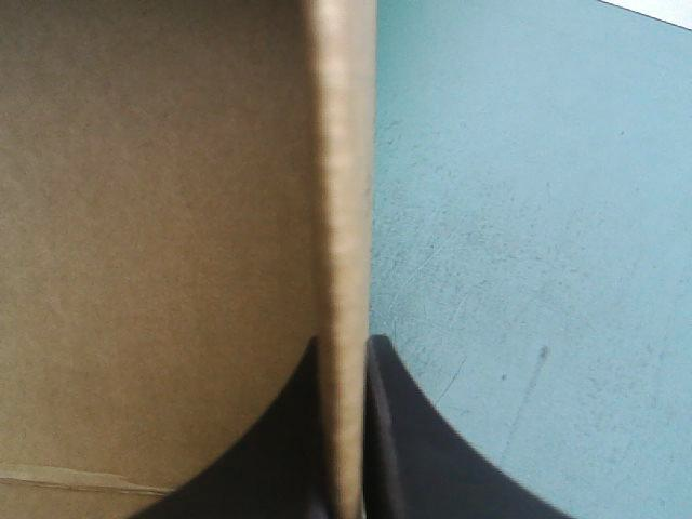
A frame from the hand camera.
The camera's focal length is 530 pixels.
how far is the spot at pixel x=410, y=96 from the spot at pixel x=409, y=98 in real life
Use centimetres. Format: JSON Answer: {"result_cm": 0.3}
Identify the one closer to the camera: the spot at pixel x=429, y=313 or the spot at pixel x=410, y=96. Format: JSON Answer: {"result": "spot at pixel x=429, y=313"}
Where along the depth axis is the spot at pixel x=409, y=98, counting from the camera in centimetres? Format: JSON Answer: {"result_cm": 50.0}
Distance of the spot at pixel x=617, y=479 from the lens in centimetres? Format: JSON Answer: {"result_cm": 38.8}
The spot at pixel x=424, y=231 — depth in centimetres? Format: JSON Answer: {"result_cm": 45.5}
what is distance between the spot at pixel x=617, y=479 and the spot at pixel x=424, y=231
Use centimetres. Format: JSON Answer: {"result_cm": 23.0}
